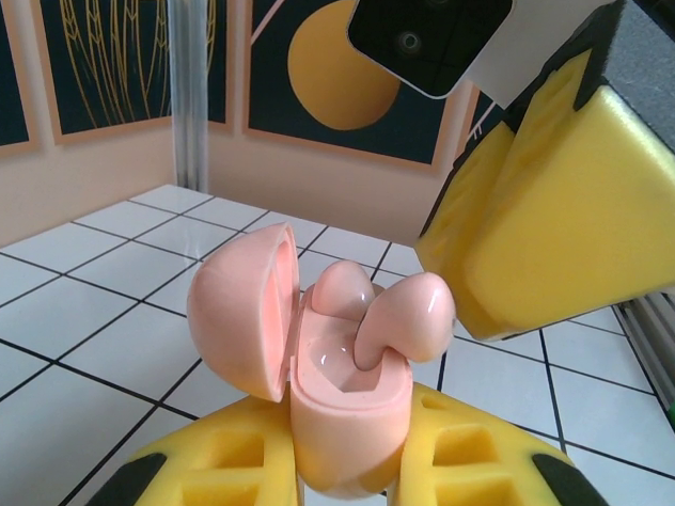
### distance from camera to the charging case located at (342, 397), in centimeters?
6.3

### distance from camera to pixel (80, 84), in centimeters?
52.2

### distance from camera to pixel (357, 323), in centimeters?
8.4

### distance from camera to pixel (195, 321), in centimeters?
6.7

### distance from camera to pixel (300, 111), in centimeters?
67.0

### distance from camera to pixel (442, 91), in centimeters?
14.8

